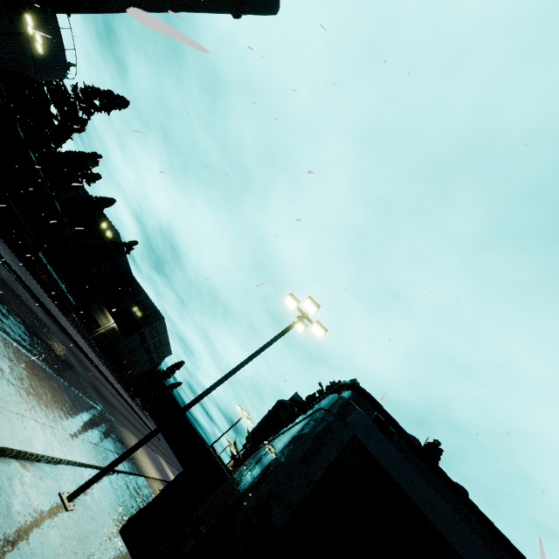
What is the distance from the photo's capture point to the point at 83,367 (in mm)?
27109

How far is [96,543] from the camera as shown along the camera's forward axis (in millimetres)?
7984

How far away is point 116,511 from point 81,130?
2481 inches

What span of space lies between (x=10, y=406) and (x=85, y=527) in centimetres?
403

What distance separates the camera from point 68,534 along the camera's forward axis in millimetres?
6887

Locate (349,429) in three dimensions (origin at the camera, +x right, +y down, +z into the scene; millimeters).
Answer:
(317, 676, 1262)

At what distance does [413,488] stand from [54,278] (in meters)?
40.2

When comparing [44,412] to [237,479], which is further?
[44,412]

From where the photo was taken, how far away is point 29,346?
1387 centimetres

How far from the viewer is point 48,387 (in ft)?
38.4

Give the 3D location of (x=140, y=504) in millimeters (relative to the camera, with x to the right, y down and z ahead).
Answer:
(-7726, 12473, 15500)

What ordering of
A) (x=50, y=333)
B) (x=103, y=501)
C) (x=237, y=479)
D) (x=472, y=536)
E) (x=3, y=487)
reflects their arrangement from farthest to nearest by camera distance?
(x=50, y=333) → (x=103, y=501) → (x=3, y=487) → (x=237, y=479) → (x=472, y=536)

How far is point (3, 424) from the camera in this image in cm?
666

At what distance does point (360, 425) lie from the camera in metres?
1.28

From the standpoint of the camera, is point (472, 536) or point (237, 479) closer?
point (472, 536)

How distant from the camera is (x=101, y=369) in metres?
40.9

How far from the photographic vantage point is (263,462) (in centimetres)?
150

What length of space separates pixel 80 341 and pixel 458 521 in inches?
1754

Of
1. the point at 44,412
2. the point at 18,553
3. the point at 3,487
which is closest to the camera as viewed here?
the point at 18,553

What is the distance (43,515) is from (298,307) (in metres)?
10.0

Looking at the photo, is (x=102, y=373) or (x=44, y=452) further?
(x=102, y=373)

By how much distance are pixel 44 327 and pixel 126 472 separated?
1208 cm

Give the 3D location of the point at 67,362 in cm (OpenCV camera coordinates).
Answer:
(-1578, 622, 2083)
